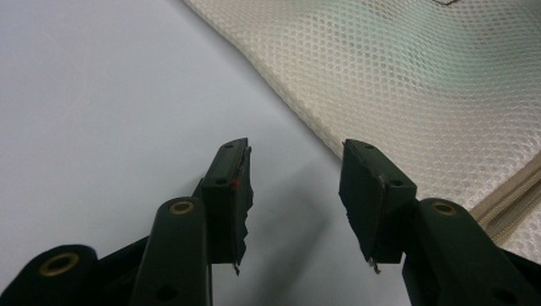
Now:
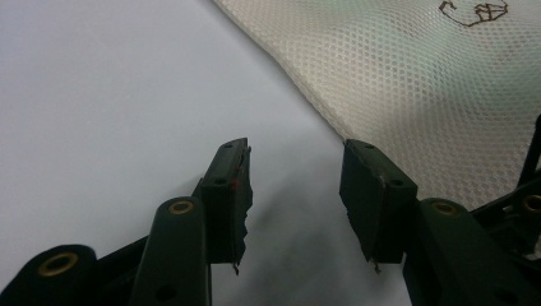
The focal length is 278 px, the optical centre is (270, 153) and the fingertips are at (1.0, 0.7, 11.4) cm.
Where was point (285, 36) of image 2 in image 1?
[249, 26]
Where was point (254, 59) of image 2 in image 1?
[219, 52]
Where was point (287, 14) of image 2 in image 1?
[252, 3]
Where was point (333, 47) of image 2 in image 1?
[300, 35]
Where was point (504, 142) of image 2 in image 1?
[483, 127]
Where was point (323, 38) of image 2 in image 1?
[289, 26]
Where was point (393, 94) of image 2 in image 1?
[367, 82]
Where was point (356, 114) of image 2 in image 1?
[326, 105]
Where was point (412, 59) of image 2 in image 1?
[386, 42]
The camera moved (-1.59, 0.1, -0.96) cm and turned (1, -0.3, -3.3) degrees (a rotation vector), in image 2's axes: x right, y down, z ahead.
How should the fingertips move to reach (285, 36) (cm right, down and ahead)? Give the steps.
Same point in image 1: (249, 26)
Lens distortion: small
With the camera's turn undone = (249, 26) rotated by (-1, 0.3, 3.3) degrees = (258, 31)
Parallax in x = 258 − 285 = -27 px
Pixels from centre = 258 − 270 = -12 px
Depth = (focal length × move right − pixels from centre × move ahead) / parallax = (278 × (-1.59) − (-12) × (-0.96)) / (-27) = (-442.02 − 11.52) / (-27) = -453.54 / (-27) = 16.8 cm
Right of the camera = (x − centre x) × depth / focal length = (285 − 270) × 16.8 / 278 = 0.9 cm
Down from the camera = (y − centre y) × depth / focal length = (36 − 153) × 16.8 / 278 = -7.1 cm
Offset = (right, down, depth) − fingertips = (0.9, -7.1, 16.8) − (1.0, 0.7, 11.4) = (-0.1, -7.8, 5.4) cm
Between the fingers? no
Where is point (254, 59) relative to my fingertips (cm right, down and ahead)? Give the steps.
Same point in image 1: (219, 52)
Lens distortion: small
With the camera's turn undone = (219, 52) rotated by (-1, 0.3, 3.3) degrees = (227, 55)
Parallax in x = 227 − 254 = -27 px
Pixels from centre = 227 − 270 = -43 px
Depth = (focal length × move right − pixels from centre × move ahead) / parallax = (278 × (-1.59) − (-43) × (-0.96)) / (-27) = (-442.02 − 41.28) / (-27) = -483.3 / (-27) = 17.9 cm
Right of the camera = (x − centre x) × depth / focal length = (254 − 270) × 17.9 / 278 = -1.0 cm
Down from the camera = (y − centre y) × depth / focal length = (59 − 153) × 17.9 / 278 = -6.1 cm
Offset = (right, down, depth) − fingertips = (-1.0, -6.1, 17.9) − (1.0, 0.7, 11.4) = (-2.0, -6.8, 6.5) cm
Between the fingers? no
